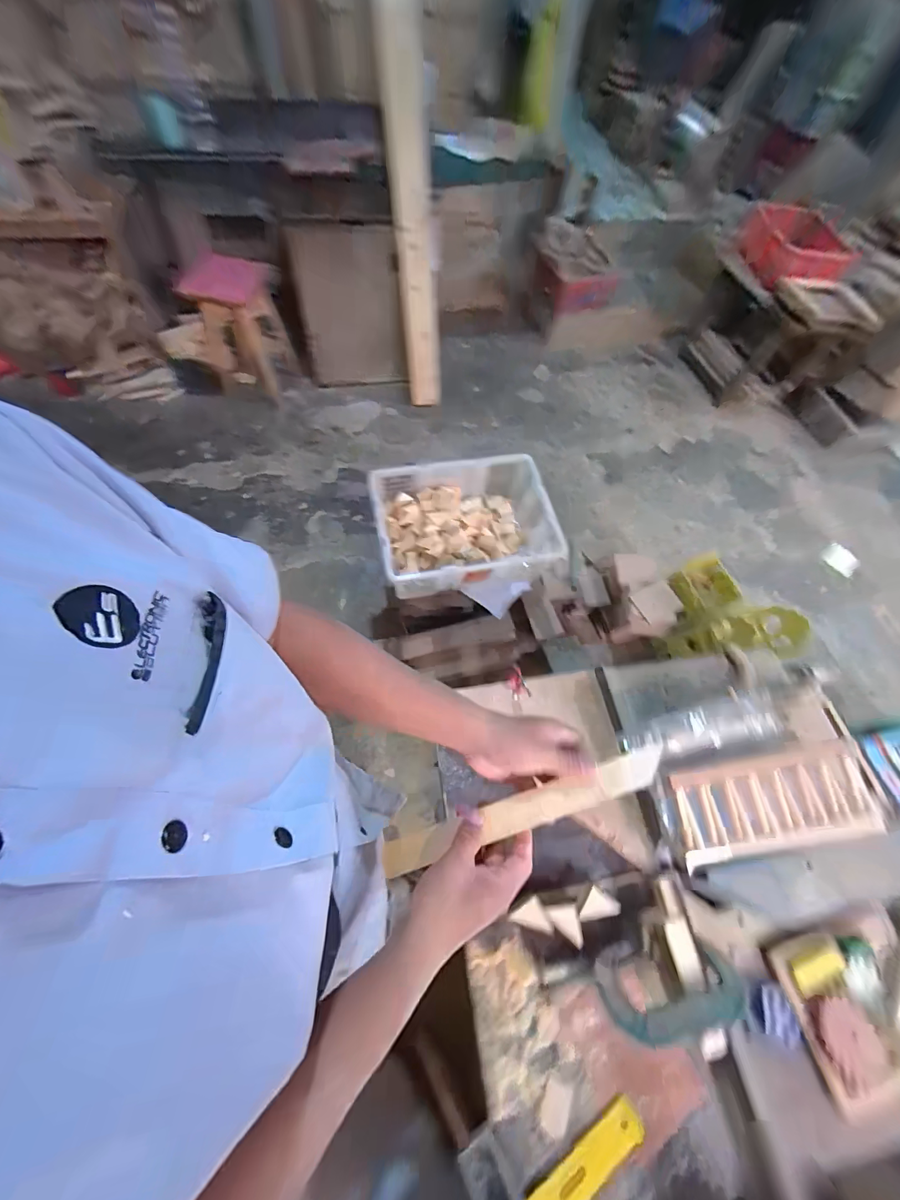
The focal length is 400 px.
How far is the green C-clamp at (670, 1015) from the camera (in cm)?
48.7
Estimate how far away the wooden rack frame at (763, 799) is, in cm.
56.6
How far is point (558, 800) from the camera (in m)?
0.41
